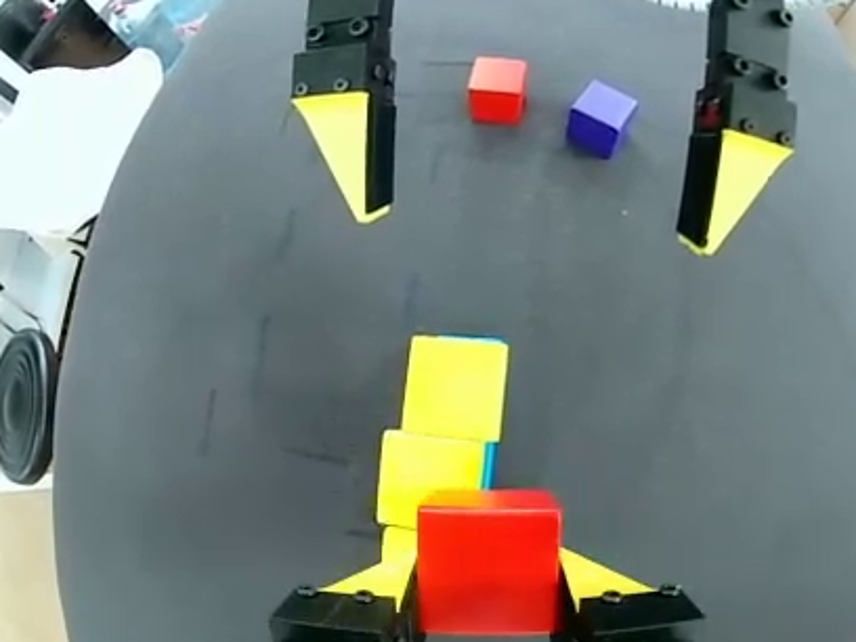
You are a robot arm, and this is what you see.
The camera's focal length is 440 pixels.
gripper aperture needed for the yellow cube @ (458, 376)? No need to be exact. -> 31 mm
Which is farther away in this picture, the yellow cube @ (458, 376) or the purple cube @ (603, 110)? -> The purple cube
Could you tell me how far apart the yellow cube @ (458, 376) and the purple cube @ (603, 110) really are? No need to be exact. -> 182 mm
